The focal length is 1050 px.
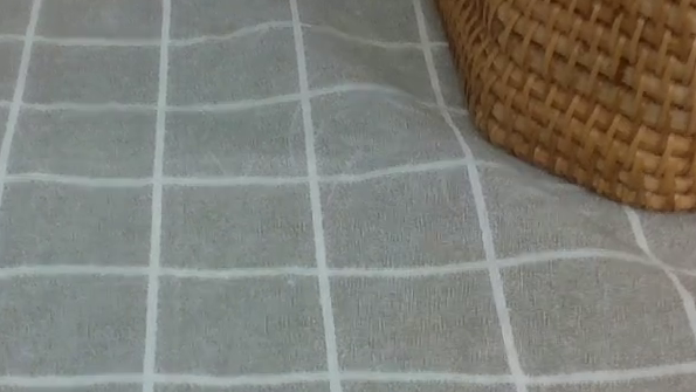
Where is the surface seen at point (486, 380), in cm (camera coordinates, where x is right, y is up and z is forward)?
(3.5, -4.8, 27.4)

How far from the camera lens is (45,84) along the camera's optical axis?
353 mm

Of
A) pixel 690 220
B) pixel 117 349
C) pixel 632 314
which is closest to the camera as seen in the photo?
pixel 117 349

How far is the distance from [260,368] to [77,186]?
0.292 feet

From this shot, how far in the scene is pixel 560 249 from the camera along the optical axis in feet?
1.01

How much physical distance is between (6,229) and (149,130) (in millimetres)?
62

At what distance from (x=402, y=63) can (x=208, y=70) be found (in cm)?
6.9

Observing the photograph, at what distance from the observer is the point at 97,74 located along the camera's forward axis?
1.183 feet

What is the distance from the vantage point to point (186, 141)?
337mm

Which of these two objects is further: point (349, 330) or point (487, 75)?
point (487, 75)

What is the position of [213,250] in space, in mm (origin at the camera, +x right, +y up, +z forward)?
(-38, -16, 301)

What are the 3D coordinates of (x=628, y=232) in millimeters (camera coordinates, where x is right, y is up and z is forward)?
(82, -11, 325)

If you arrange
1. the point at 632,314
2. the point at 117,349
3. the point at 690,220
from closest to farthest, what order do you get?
the point at 117,349, the point at 632,314, the point at 690,220

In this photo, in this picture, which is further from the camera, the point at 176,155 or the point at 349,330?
the point at 176,155

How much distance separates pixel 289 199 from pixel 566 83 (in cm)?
8.8

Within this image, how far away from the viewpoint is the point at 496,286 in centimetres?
29.9

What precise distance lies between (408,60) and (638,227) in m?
0.10

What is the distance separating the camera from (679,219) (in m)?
0.33

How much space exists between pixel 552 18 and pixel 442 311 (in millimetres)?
93

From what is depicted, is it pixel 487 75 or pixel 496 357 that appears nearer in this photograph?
pixel 496 357

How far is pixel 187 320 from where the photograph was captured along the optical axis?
28.0cm

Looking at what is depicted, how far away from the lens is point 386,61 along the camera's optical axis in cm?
38.1

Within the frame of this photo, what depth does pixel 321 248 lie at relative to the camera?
1.003 feet
